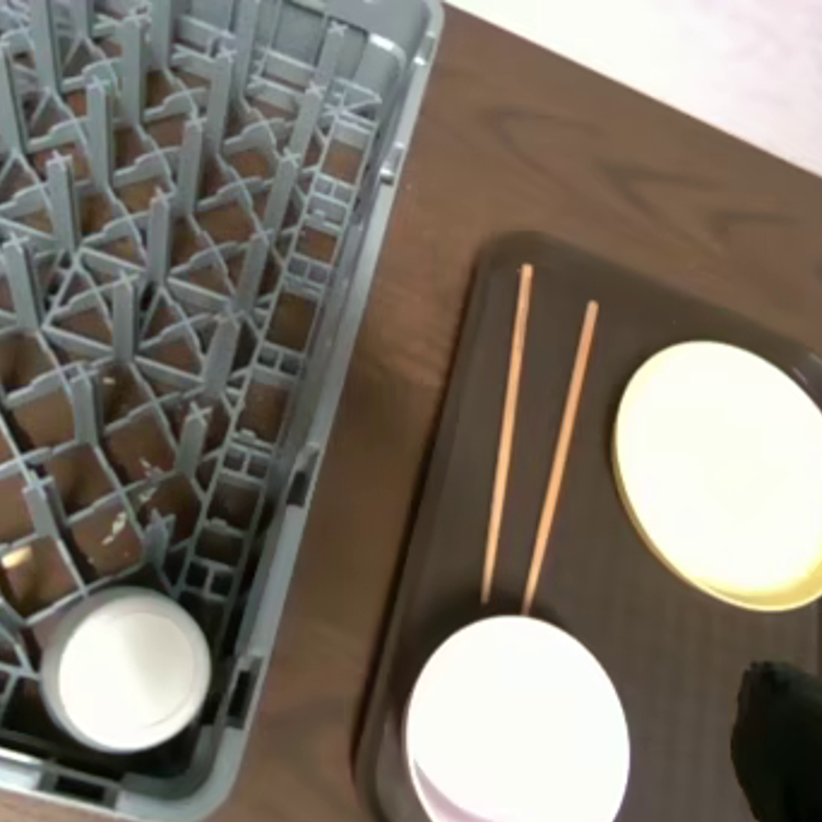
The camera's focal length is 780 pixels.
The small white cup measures 6.5 cm across.
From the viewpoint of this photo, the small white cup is 30.0 cm away.
